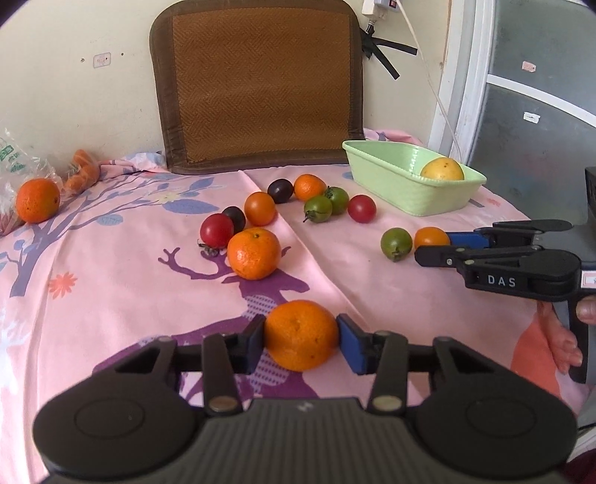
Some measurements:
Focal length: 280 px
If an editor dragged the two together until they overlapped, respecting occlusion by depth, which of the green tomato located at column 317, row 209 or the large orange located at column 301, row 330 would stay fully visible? the large orange
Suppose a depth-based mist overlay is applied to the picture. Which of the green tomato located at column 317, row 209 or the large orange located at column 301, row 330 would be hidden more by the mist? the green tomato
